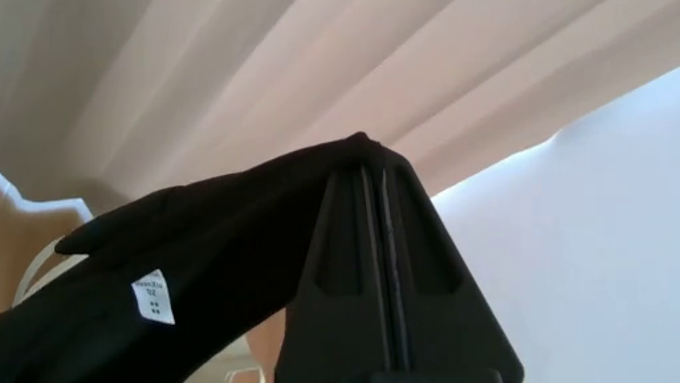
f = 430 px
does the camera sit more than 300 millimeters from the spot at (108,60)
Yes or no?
yes
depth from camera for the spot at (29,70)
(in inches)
29.6 inches.
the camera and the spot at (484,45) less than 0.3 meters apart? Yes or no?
no
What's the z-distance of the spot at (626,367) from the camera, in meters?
Its depth is about 0.635 meters.
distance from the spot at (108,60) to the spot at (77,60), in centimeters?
I'd say 5.8 centimeters.
